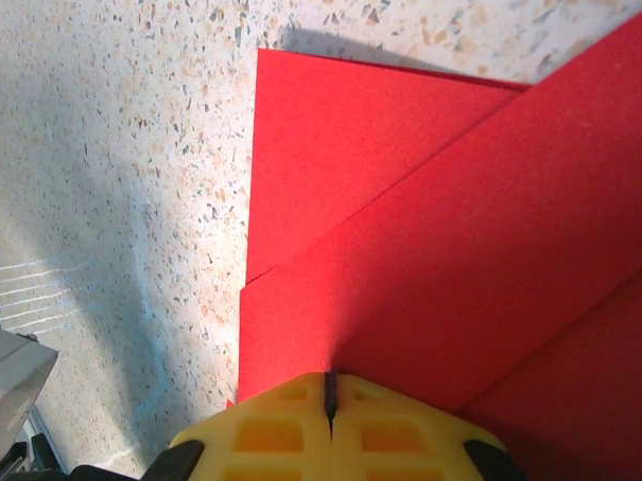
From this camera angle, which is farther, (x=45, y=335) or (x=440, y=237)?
(x=45, y=335)

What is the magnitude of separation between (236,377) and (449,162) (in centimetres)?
9.6

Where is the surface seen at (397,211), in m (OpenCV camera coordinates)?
(0.013, -0.005, 0.070)

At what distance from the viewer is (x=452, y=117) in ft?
0.20

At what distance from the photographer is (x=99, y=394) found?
0.816 ft

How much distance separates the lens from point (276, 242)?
0.317 ft

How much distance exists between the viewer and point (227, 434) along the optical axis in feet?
0.21

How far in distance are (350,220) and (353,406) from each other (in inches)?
1.31

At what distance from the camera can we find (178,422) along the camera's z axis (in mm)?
167

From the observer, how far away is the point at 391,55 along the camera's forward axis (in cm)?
7.1

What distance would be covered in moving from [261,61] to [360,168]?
0.04m

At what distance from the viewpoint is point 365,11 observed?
0.238 feet

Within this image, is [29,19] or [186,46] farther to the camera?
[29,19]

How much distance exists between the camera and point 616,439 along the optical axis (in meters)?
0.06

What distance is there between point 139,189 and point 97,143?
0.140ft

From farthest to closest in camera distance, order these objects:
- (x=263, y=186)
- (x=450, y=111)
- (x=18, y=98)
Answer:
(x=18, y=98) → (x=263, y=186) → (x=450, y=111)

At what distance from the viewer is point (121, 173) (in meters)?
0.16

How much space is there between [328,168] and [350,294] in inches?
0.97

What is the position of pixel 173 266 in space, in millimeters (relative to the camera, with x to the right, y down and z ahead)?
(-51, 9, 145)

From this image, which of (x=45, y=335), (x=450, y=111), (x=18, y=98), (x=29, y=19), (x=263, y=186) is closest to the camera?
(x=450, y=111)

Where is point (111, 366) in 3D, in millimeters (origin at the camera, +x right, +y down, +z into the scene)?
(-110, 66, 219)

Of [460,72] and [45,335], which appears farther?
[45,335]
